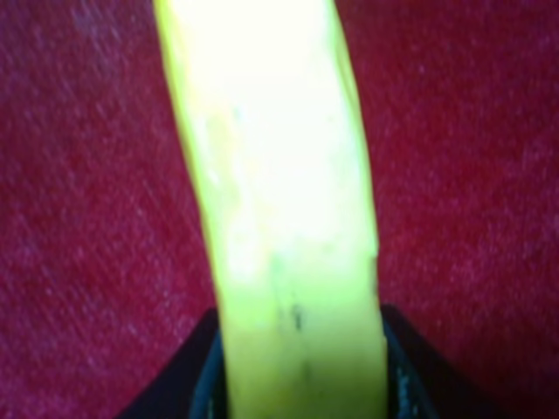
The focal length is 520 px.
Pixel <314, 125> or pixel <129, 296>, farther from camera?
pixel <129, 296>
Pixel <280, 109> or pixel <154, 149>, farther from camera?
pixel <154, 149>
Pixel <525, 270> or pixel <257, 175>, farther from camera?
pixel <525, 270>
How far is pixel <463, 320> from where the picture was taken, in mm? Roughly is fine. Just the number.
128
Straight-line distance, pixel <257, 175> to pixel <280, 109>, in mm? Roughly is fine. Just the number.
12
